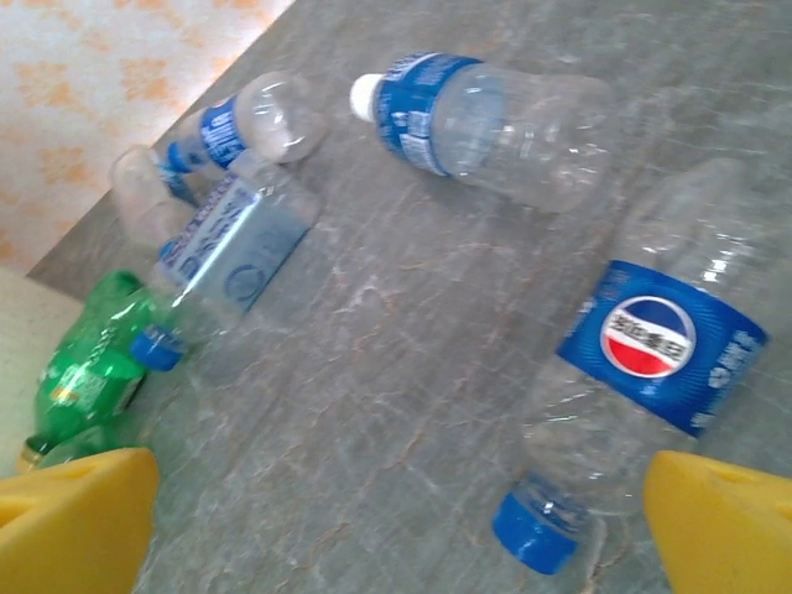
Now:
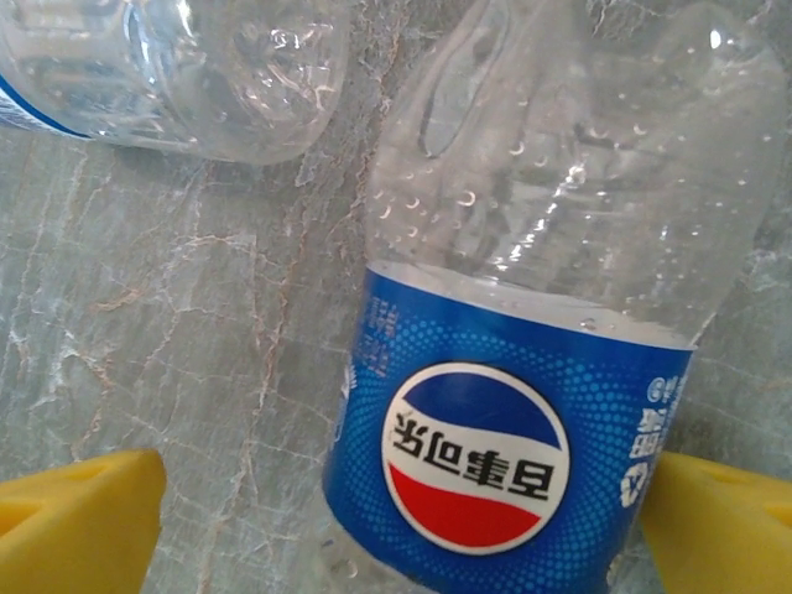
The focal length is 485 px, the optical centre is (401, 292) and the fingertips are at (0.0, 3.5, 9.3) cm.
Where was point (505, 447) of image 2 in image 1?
[665, 334]
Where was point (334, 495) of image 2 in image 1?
[568, 350]
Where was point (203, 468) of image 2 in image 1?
[439, 371]
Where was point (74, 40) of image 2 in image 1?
[488, 131]
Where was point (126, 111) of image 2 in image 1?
[487, 167]
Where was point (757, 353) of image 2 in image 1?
out of view
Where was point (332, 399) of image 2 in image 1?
[537, 349]
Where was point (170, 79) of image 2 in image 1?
[528, 157]
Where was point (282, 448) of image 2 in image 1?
[496, 370]
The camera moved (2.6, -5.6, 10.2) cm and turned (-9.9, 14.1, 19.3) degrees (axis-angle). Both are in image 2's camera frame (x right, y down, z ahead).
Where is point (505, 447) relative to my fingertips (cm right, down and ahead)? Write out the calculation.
Match in image 1: (665, 334)
Lens distortion: small
Corrected for the turn = (665, 334) rotated by (9.9, -14.1, -19.3) degrees = (516, 188)
Parallax in y = 188 - 447 = -259 px
Pixels from centre = 188 - 292 = -104 px
Depth = (focal length * move down - pixels from centre * move ahead) / parallax = (485 * (-5.6) - (-104) * 10.2) / (-259) = (-2716 - (-1060.8)) / (-259) = -1655.2 / (-259) = 6.4 cm
Right of the camera = (x - centre x) * depth / focal length = (505 - 401) * 6.4 / 485 = 1.4 cm
Down from the camera = (y - centre y) * depth / focal length = (447 - 292) * 6.4 / 485 = 2.0 cm
Offset = (right, down, depth) - fingertips = (1.4, 2.0, 6.4) - (0.0, 3.5, 9.3) = (1.4, -1.5, -2.9) cm
Between the fingers? no
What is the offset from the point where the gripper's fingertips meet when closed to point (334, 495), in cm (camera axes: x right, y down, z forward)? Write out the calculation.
Match in image 1: (568, 350)
Lens distortion: small
Corrected for the turn = (568, 350) rotated by (9.9, -14.1, -19.3) degrees = (440, 230)
Parallax in y = 230 - 495 = -265 px
Pixels from centre = 230 - 292 = -62 px
Depth = (focal length * move down - pixels from centre * move ahead) / parallax = (485 * (-5.6) - (-62) * 10.2) / (-265) = (-2716 - (-632.4)) / (-265) = -2083.6 / (-265) = 7.9 cm
Right of the camera = (x - centre x) * depth / focal length = (334 - 401) * 7.9 / 485 = -1.1 cm
Down from the camera = (y - centre y) * depth / focal length = (495 - 292) * 7.9 / 485 = 3.3 cm
Offset = (right, down, depth) - fingertips = (-1.1, 3.3, 7.9) - (0.0, 3.5, 9.3) = (-1.1, -0.2, -1.4) cm
Between the fingers? yes
